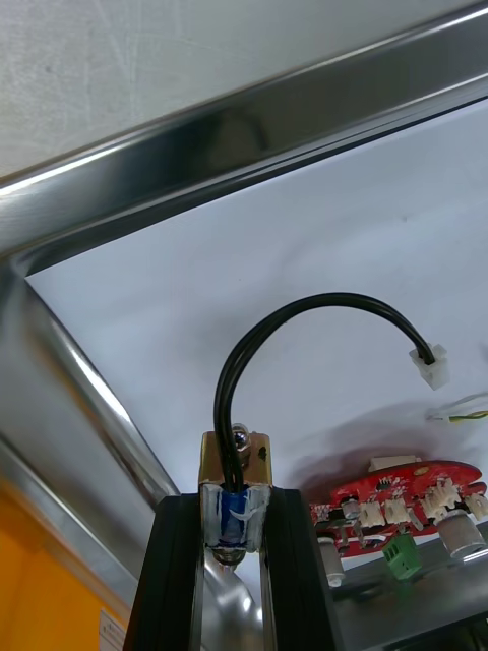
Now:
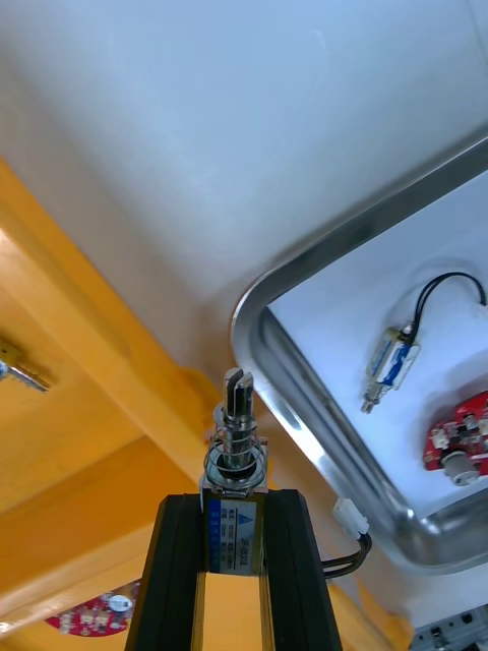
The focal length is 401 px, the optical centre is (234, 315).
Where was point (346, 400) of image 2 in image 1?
[174, 454]
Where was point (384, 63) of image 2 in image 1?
out of view
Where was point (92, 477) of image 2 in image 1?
out of view
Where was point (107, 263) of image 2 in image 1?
out of view
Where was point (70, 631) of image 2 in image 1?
out of view
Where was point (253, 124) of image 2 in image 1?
out of view
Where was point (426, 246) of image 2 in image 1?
[345, 225]
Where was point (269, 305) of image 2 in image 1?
[37, 275]
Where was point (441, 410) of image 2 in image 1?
[314, 480]
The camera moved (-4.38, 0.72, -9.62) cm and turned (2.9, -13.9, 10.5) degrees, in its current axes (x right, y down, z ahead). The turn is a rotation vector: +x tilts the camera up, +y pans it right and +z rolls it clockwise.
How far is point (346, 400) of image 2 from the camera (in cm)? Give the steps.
Match in image 1: (174, 454)
Lens distortion: small
Without the rotation = (174, 454) rotated by (-2.9, 13.9, -10.5) degrees = (300, 477)
Parallax in y = 477 − 400 = 77 px
Pixels from centre = 477 − 315 = 162 px
Depth = (focal length × move down − pixels from centre × move ahead) / parallax = (401 × 0.72 − 162 × (-9.62)) / 77 = (288.72 − (-1558.44)) / 77 = 1847.16 / 77 = 24.0 cm
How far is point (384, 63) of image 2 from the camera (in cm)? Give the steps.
Match in image 1: out of view, so can't triangulate
Depth ≈ 16.7 cm
